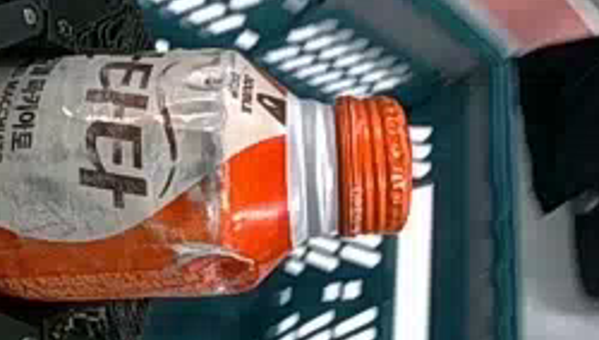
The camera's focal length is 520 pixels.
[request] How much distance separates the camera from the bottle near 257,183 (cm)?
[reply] 12.7 cm
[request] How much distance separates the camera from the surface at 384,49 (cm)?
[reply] 33.1 cm
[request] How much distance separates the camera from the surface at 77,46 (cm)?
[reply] 14.6 cm
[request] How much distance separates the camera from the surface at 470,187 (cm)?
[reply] 31.1 cm
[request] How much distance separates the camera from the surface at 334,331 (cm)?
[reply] 38.6 cm
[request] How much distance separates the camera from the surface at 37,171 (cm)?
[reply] 12.8 cm
